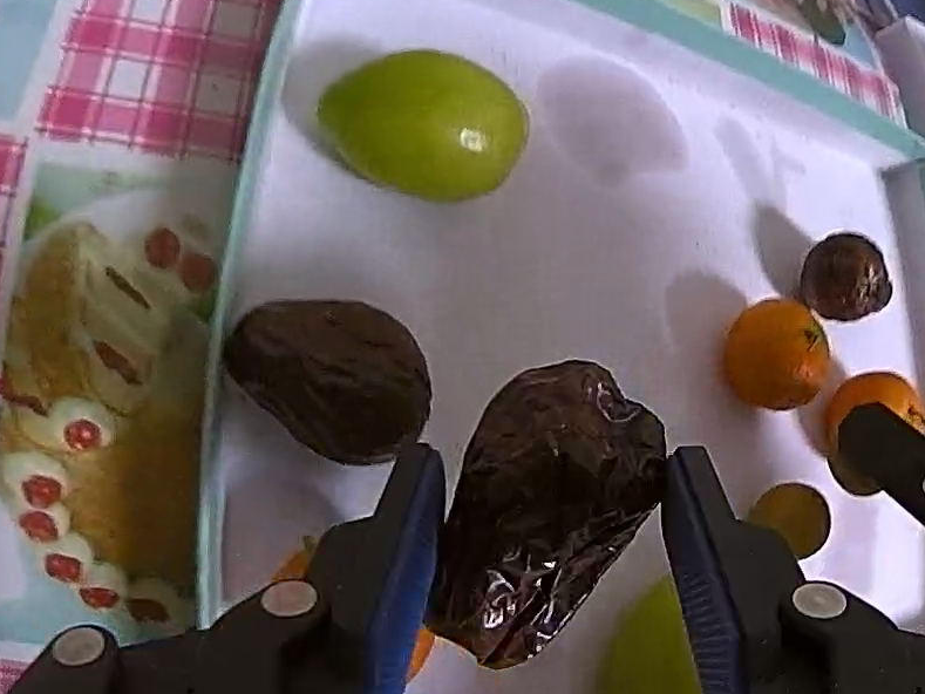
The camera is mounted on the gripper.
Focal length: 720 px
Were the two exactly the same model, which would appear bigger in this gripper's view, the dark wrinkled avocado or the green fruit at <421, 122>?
the dark wrinkled avocado
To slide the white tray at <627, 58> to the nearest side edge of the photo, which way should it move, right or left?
right
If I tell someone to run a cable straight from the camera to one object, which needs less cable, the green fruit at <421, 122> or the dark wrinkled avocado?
the dark wrinkled avocado
